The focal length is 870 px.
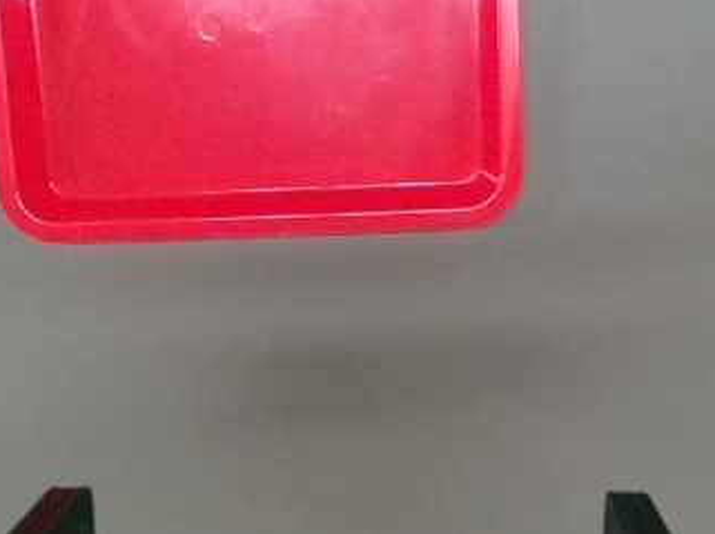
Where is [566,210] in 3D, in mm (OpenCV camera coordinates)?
(139, -38, 566)

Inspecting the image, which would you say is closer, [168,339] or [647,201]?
[647,201]

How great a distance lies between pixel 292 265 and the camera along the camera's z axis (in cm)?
58.4

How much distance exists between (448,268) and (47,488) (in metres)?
0.32

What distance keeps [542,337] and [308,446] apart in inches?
7.01

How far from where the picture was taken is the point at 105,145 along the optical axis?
1.870 ft

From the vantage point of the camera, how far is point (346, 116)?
55.9cm

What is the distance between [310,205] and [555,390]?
211 millimetres

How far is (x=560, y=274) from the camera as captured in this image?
57.7 cm

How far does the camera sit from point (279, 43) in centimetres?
54.9

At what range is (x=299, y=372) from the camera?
602 mm

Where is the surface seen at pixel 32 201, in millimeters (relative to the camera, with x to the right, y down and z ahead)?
(-207, -43, 560)

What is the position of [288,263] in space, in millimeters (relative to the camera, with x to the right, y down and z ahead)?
(-45, -3, 584)

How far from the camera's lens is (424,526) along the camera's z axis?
62.5 cm

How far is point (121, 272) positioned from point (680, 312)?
378 mm

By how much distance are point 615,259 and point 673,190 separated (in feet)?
0.20

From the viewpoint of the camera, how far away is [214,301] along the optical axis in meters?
0.59

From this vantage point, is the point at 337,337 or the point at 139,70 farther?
the point at 337,337

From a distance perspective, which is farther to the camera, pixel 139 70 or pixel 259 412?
pixel 259 412

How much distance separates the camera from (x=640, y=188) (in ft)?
1.84

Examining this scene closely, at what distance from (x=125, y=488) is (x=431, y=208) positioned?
294 millimetres
